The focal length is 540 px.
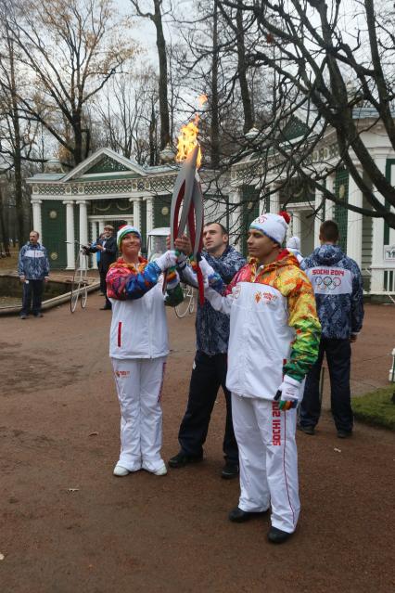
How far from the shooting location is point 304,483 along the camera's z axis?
164 inches

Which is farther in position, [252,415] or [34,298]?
[34,298]

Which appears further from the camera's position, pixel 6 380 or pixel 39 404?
pixel 6 380

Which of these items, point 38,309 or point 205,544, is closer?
point 205,544

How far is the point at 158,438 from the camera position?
438 centimetres

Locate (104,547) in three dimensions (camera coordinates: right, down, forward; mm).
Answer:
(-558, 1504, 3244)

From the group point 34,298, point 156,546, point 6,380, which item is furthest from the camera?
point 34,298

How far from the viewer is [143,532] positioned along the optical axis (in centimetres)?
342

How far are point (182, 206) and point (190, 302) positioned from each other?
947 cm

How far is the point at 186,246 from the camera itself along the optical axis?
382cm

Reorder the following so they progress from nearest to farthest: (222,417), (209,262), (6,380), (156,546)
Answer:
1. (156,546)
2. (209,262)
3. (222,417)
4. (6,380)

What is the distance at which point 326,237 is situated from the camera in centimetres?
536

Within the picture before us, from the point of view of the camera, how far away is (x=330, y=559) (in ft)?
10.3

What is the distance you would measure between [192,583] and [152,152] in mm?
36200

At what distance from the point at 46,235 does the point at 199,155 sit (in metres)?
25.4

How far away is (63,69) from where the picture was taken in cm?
3108

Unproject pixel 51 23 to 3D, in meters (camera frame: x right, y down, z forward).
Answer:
(-8.03, -14.98, 29.78)

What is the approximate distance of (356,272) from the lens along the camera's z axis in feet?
17.5

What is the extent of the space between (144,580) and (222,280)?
1995 millimetres

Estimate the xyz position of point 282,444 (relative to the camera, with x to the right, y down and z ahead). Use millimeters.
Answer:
(516, 903, 3299)

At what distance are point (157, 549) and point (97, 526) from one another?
0.49 m

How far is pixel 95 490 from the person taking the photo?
4.02 m

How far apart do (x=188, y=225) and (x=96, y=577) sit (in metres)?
2.28
